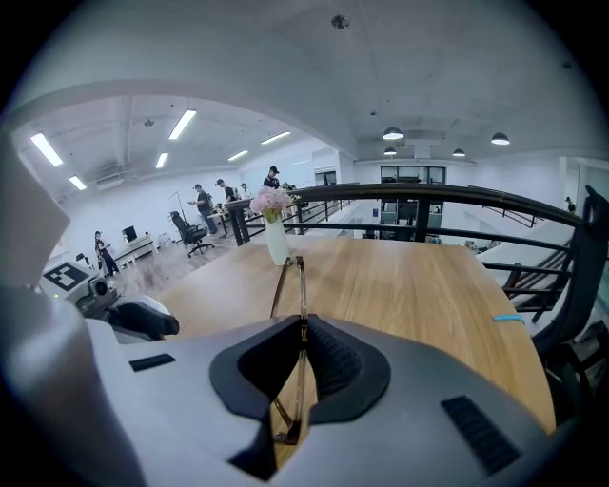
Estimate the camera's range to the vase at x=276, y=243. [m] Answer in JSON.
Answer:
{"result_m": 0.52}
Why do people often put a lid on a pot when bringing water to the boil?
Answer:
A lid traps heat and steam, so the water boils sooner and uses less energy.
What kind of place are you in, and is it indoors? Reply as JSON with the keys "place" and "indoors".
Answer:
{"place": "open office or workspace", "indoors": true}
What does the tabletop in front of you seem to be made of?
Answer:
It seems to be made of light brown wood or a wood-look laminate.
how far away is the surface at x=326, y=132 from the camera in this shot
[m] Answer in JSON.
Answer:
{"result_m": 2.74}
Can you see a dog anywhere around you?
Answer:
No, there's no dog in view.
